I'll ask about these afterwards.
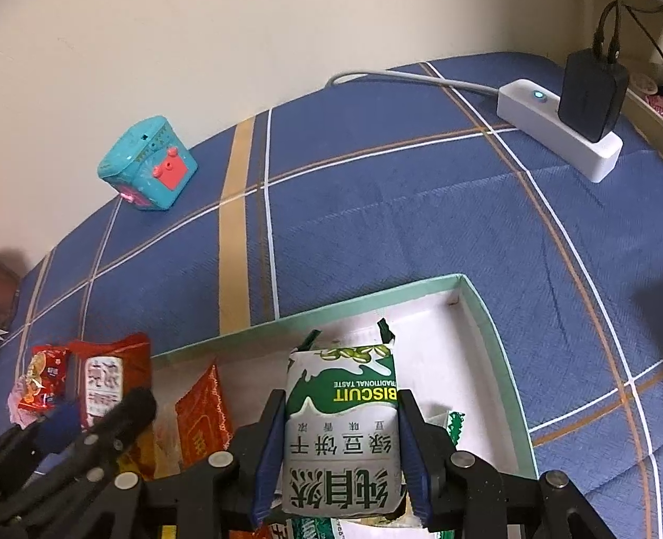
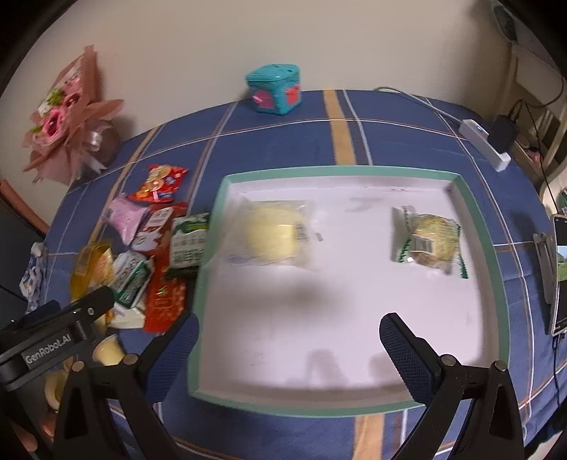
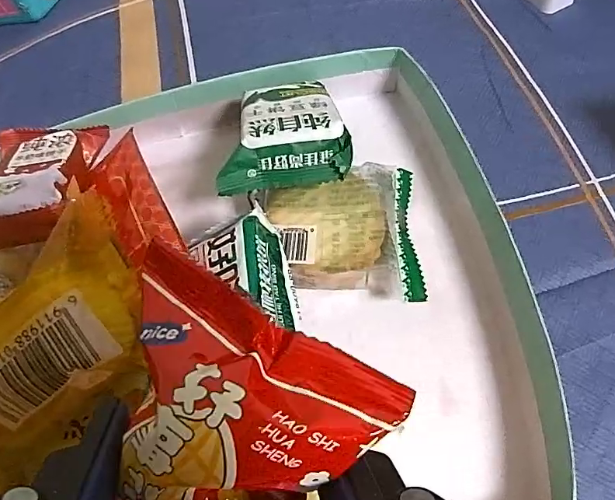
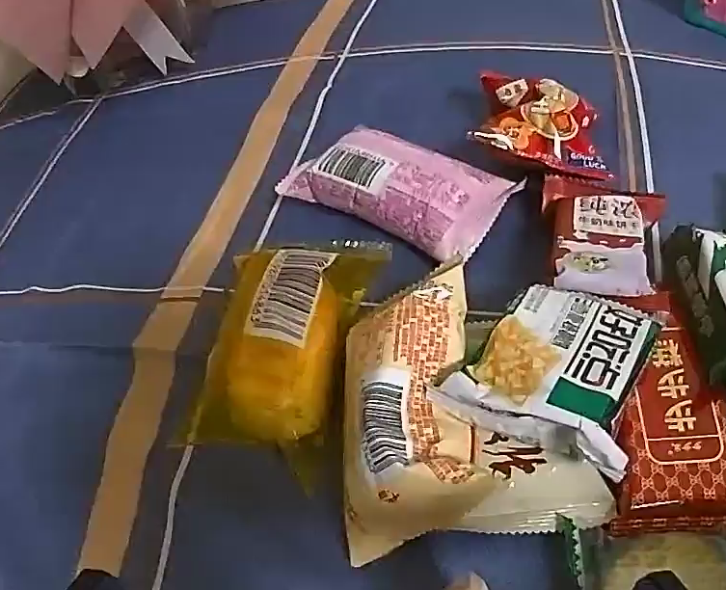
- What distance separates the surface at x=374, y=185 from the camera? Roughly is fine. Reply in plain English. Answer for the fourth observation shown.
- The camera is separated from the surface at x=374, y=185 by 28 cm.
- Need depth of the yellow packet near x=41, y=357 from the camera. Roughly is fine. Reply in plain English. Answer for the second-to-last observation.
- The yellow packet near x=41, y=357 has a depth from the camera of 12 cm.
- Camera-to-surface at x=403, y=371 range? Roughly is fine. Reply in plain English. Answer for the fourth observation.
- The camera is separated from the surface at x=403, y=371 by 20 cm.
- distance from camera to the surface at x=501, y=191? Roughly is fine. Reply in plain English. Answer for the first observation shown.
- The distance from the camera to the surface at x=501, y=191 comes out to 21 cm.
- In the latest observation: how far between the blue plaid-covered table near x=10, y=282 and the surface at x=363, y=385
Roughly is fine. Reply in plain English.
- Between the blue plaid-covered table near x=10, y=282 and the surface at x=363, y=385, the distance is 29 cm.
